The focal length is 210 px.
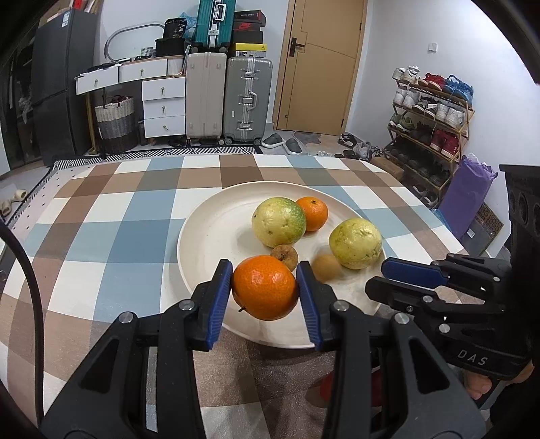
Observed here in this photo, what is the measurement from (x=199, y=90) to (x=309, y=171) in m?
1.37

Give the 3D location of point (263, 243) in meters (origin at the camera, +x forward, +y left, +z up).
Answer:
(0.188, 0.001, -0.029)

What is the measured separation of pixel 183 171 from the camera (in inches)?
12.25

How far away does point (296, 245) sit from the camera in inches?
8.25

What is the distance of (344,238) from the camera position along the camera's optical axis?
0.17 metres

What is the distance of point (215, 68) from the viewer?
122.5cm

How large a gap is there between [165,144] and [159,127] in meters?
0.17

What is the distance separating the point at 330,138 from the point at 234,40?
4.874 ft

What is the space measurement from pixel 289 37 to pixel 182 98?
1.24 m

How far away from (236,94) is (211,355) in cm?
160.9

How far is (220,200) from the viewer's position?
0.739 ft

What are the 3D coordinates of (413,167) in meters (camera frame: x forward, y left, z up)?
(1.220, -1.100, 0.320)

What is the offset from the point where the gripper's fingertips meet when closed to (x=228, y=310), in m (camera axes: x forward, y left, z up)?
(0.011, 0.027, -0.040)

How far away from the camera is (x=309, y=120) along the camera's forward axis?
84.90 inches

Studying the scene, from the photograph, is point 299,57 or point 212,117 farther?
point 299,57

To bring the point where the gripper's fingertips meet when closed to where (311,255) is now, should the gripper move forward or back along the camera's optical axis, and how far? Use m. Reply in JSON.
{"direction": "forward", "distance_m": 0.071}

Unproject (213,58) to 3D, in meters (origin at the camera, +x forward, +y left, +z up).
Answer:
(1.172, 0.370, 1.099)

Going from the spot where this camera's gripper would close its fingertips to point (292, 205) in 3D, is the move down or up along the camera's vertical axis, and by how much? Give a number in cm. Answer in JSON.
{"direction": "up", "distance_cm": 4.0}

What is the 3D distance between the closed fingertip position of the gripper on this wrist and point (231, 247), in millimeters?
74

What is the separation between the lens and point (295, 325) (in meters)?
0.14

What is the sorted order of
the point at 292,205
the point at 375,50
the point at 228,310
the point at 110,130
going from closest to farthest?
the point at 228,310 → the point at 292,205 → the point at 110,130 → the point at 375,50

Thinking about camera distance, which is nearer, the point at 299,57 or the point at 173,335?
the point at 173,335

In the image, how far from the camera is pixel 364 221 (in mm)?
176

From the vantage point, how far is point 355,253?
0.17 meters

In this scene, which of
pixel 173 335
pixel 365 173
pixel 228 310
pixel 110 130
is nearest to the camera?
pixel 173 335

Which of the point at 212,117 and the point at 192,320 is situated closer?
the point at 192,320

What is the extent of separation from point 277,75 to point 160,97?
1.17 m
